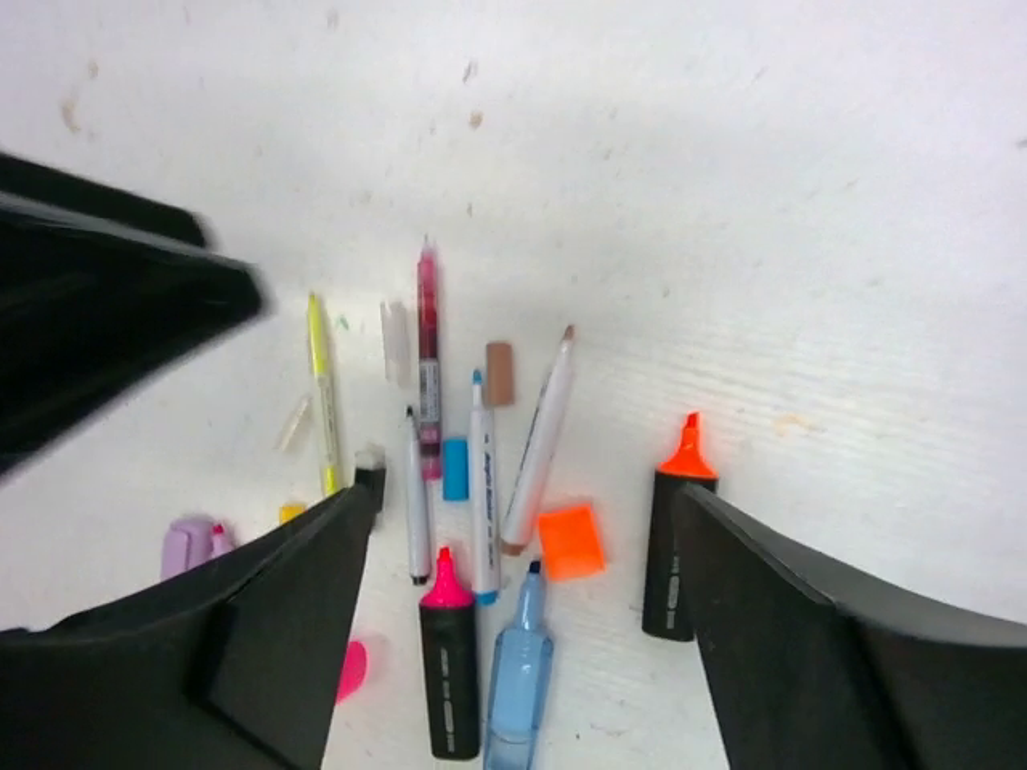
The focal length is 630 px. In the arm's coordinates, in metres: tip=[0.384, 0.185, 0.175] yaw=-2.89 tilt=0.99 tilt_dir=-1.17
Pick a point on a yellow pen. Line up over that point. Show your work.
Yellow pen: pixel (315, 320)
Spot straight below the gripper: (599, 461)
Error right in the picture ≈ -0.147 m
Error up in the picture ≈ 0.074 m
Picture right, in the arm's axes = (cos(yaw), sin(yaw)) = (cos(-2.89), sin(-2.89)) = (-0.969, -0.249)
Picture up, in the arm's axes = (-sin(yaw), cos(yaw)) = (0.249, -0.969)
Move = error right × picture right + error up × picture up = -0.147 × (-0.969, -0.249) + 0.074 × (0.249, -0.969) = (0.161, -0.035) m
Goal = tip + move = (0.384, 0.185) + (0.161, -0.035) = (0.545, 0.150) m
Length of the move = √(0.161² + (-0.035)²) = 0.165 m
Lined up already (within 0.02 m)? 0.165 ≥ 0.02, so no
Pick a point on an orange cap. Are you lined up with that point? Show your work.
Orange cap: pixel (572, 549)
Spot straight below the gripper: (599, 461)
Error right in the picture ≈ -0.012 m
Error up in the picture ≈ -0.040 m
Picture right, in the arm's axes = (cos(yaw), sin(yaw)) = (cos(-2.89), sin(-2.89)) = (-0.969, -0.249)
Picture up, in the arm's axes = (-sin(yaw), cos(yaw)) = (0.249, -0.969)
Move = error right × picture right + error up × picture up = -0.012 × (-0.969, -0.249) + (-0.040) × (0.249, -0.969) = (0.002, 0.042) m
Goal = tip + move = (0.384, 0.185) + (0.002, 0.042) = (0.386, 0.227) m
Length of the move = √(0.002² + 0.042²) = 0.042 m
Lined up (within 0.02 m)? 0.042 ≥ 0.02, so no
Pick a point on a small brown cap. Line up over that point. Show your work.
Small brown cap: pixel (498, 352)
Spot straight below the gripper: (599, 461)
Error right in the picture ≈ -0.048 m
Error up in the picture ≈ 0.054 m
Picture right, in the arm's axes = (cos(yaw), sin(yaw)) = (cos(-2.89), sin(-2.89)) = (-0.969, -0.249)
Picture up, in the arm's axes = (-sin(yaw), cos(yaw)) = (0.249, -0.969)
Move = error right × picture right + error up × picture up = -0.048 × (-0.969, -0.249) + 0.054 × (0.249, -0.969) = (0.060, -0.040) m
Goal = tip + move = (0.384, 0.185) + (0.060, -0.040) = (0.444, 0.145) m
Length of the move = √(0.060² + (-0.040)²) = 0.072 m
Lined up already (within 0.02 m)? 0.072 ≥ 0.02, so no
